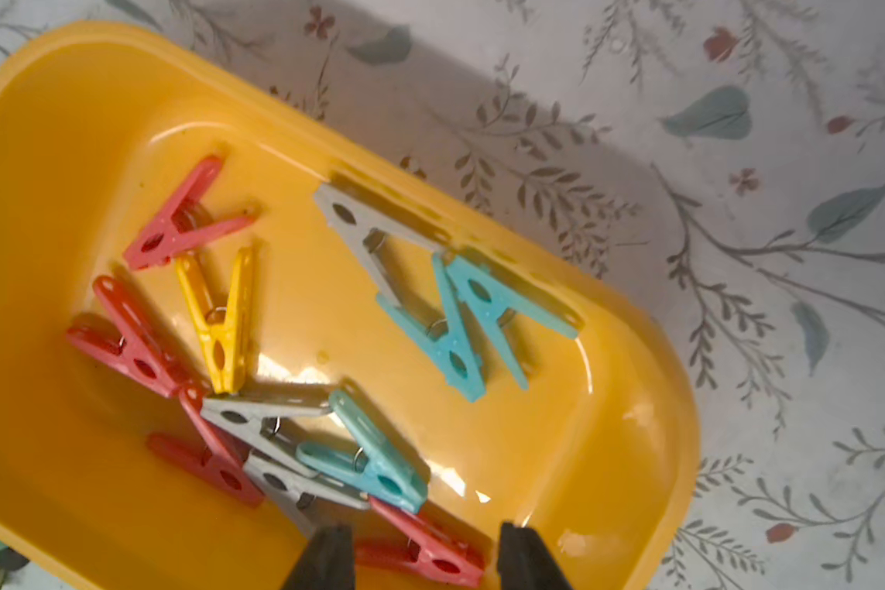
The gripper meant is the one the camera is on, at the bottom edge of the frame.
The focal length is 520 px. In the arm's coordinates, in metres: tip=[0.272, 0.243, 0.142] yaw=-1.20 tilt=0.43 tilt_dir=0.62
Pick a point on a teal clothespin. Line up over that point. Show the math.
Teal clothespin: at (447, 348)
Going straight down, the gripper lands at: (458, 386)
Offset right in the picture ≈ -0.004 m
Offset up in the picture ≈ 0.014 m
Picture right, in the arm's axes = (cos(yaw), sin(yaw)) = (cos(-1.20), sin(-1.20)) = (0.362, -0.932)
Picture up, in the arm's axes = (-sin(yaw), cos(yaw)) = (0.932, 0.362)
Move = offset right · picture right + offset up · picture up = -0.004 · (0.362, -0.932) + 0.014 · (0.932, 0.362) = (0.012, 0.009) m
Target = tip + move = (0.272, 0.243) + (0.012, 0.009) = (0.284, 0.252) m
Length of the move = √(0.012² + 0.009²) = 0.015 m
Lined up to begin with (within 0.02 m)? 0.015 < 0.02, so yes
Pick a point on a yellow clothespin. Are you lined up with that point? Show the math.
Yellow clothespin: at (221, 323)
Going straight down, the gripper lands at: (458, 386)
Offset right in the picture ≈ -0.099 m
Offset up in the picture ≈ 0.021 m
Picture right, in the arm's axes = (cos(yaw), sin(yaw)) = (cos(-1.20), sin(-1.20)) = (0.362, -0.932)
Picture up, in the arm's axes = (-sin(yaw), cos(yaw)) = (0.932, 0.362)
Move = offset right · picture right + offset up · picture up = -0.099 · (0.362, -0.932) + 0.021 · (0.932, 0.362) = (-0.016, 0.100) m
Target = tip + move = (0.272, 0.243) + (-0.016, 0.100) = (0.256, 0.343) m
Length of the move = √((-0.016)² + 0.100²) = 0.101 m
Lined up (within 0.02 m)? 0.101 ≥ 0.02, so no
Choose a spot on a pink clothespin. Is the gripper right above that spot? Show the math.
Pink clothespin: at (169, 236)
Going straight down, the gripper lands at: (458, 386)
Offset right in the picture ≈ -0.119 m
Offset up in the picture ≈ 0.055 m
Picture right, in the arm's axes = (cos(yaw), sin(yaw)) = (cos(-1.20), sin(-1.20)) = (0.362, -0.932)
Picture up, in the arm's axes = (-sin(yaw), cos(yaw)) = (0.932, 0.362)
Move = offset right · picture right + offset up · picture up = -0.119 · (0.362, -0.932) + 0.055 · (0.932, 0.362) = (0.008, 0.131) m
Target = tip + move = (0.272, 0.243) + (0.008, 0.131) = (0.280, 0.374) m
Length of the move = √(0.008² + 0.131²) = 0.131 m
Lined up (within 0.02 m)? 0.131 ≥ 0.02, so no
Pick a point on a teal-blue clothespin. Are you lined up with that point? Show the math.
Teal-blue clothespin: at (385, 478)
Going straight down, the gripper lands at: (458, 386)
Offset right in the picture ≈ -0.030 m
Offset up in the picture ≈ -0.039 m
Picture right, in the arm's axes = (cos(yaw), sin(yaw)) = (cos(-1.20), sin(-1.20)) = (0.362, -0.932)
Picture up, in the arm's axes = (-sin(yaw), cos(yaw)) = (0.932, 0.362)
Move = offset right · picture right + offset up · picture up = -0.030 · (0.362, -0.932) + (-0.039) · (0.932, 0.362) = (-0.047, 0.014) m
Target = tip + move = (0.272, 0.243) + (-0.047, 0.014) = (0.225, 0.257) m
Length of the move = √((-0.047)² + 0.014²) = 0.049 m
Lined up (within 0.02 m)? 0.049 ≥ 0.02, so no
